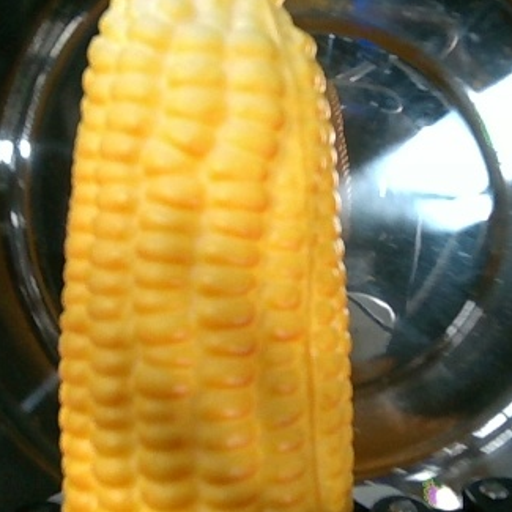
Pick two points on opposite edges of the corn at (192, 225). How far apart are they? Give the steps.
Actual size ≈ 4.1 cm
Edges: (68, 225), (337, 225)
Size in the image = 337 - 68 = 269 px
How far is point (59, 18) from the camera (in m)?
0.197
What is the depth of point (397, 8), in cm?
21.1
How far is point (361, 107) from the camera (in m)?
0.225
